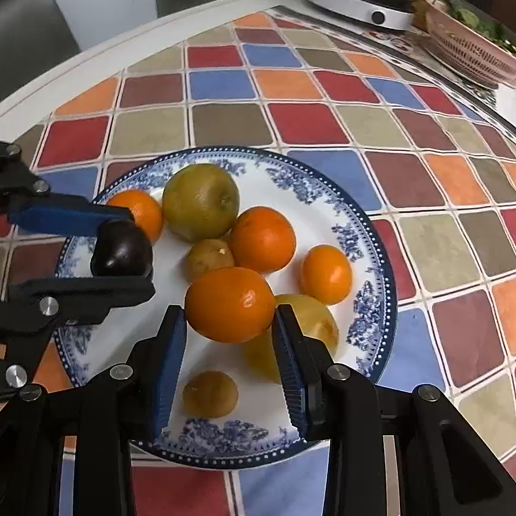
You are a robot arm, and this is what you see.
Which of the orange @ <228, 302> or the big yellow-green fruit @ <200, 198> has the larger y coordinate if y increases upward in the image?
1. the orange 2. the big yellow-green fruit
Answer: 2. the big yellow-green fruit
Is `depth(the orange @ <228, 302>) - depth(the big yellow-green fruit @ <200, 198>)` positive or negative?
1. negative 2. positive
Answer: 1. negative
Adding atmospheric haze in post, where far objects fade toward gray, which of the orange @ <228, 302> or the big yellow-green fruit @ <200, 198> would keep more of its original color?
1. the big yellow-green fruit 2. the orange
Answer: 2. the orange
